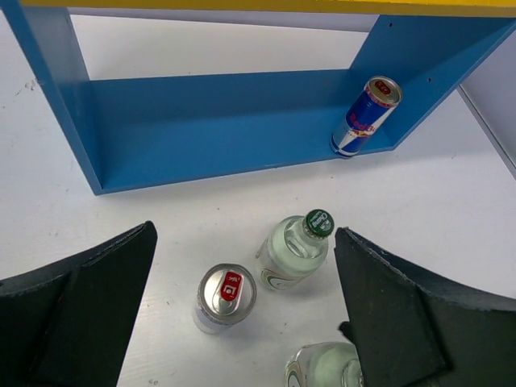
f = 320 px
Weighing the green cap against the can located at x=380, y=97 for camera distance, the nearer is the green cap.
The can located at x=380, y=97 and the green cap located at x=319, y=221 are 9 in apart.
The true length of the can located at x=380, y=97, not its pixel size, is 5 in.
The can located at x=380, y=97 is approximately 2 in in width.
